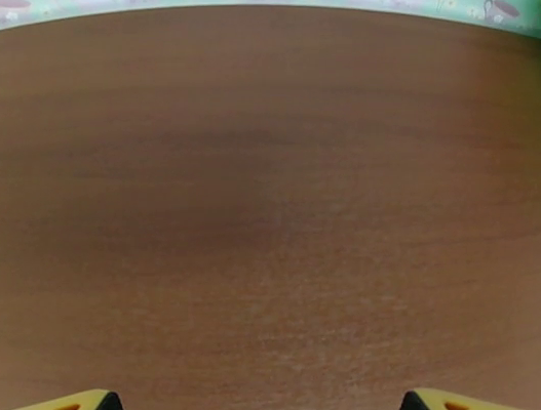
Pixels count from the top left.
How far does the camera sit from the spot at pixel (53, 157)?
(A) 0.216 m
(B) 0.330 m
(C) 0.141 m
(B)

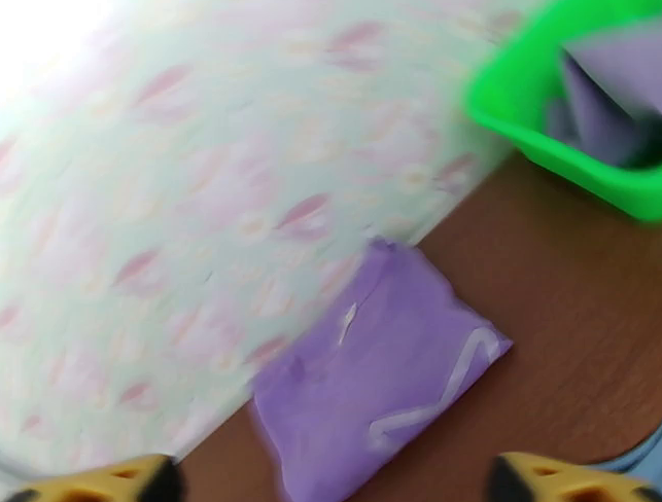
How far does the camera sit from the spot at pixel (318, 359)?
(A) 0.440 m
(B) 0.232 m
(A)

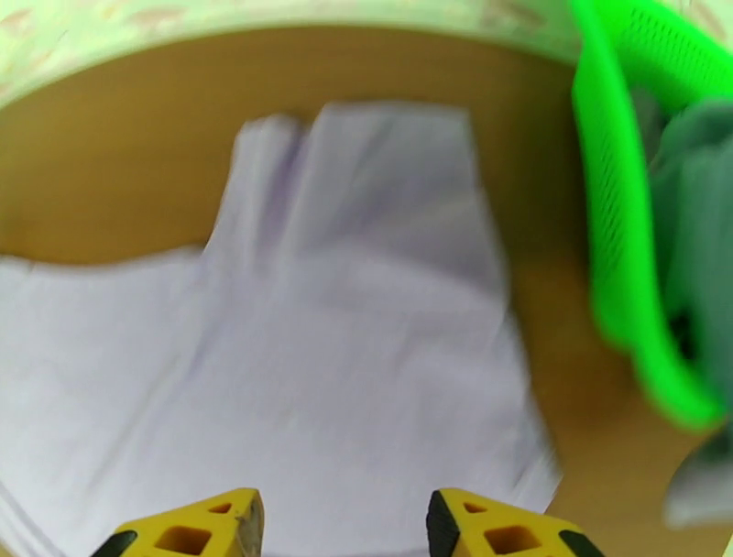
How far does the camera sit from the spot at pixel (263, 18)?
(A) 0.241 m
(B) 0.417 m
(A)

